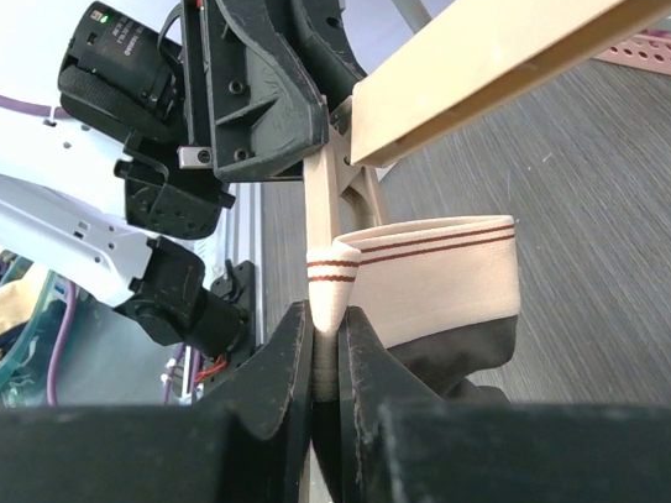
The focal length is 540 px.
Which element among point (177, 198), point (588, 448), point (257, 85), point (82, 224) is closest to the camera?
point (588, 448)

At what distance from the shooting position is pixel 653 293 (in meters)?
0.356

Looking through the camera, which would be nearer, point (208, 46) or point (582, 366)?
point (208, 46)

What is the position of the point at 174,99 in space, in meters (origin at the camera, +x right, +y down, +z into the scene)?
(-0.094, -0.089, 0.313)

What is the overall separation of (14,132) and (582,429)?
40.3 centimetres

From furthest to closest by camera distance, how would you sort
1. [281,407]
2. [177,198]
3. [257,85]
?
[177,198] → [257,85] → [281,407]

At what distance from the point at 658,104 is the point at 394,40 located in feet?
1.191

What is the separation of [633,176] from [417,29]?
0.872 ft

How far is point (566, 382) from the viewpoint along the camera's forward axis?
1.184 feet

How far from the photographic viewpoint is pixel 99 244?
46.9cm

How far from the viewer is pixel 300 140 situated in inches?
7.02

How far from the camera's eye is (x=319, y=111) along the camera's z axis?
17.1 centimetres

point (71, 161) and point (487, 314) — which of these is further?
point (71, 161)

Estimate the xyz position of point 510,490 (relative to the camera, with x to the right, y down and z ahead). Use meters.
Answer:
(0.010, 0.014, 0.031)

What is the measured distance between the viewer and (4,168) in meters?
0.369

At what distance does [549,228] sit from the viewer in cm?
43.4

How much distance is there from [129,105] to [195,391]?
37.0 cm

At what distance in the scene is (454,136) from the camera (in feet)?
1.862

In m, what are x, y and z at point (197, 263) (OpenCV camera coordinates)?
(-0.141, 0.013, 0.545)

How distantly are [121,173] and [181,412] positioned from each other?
0.352 meters

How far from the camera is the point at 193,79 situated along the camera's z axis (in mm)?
243

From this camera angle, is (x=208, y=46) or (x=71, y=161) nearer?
(x=208, y=46)

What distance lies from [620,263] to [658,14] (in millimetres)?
330
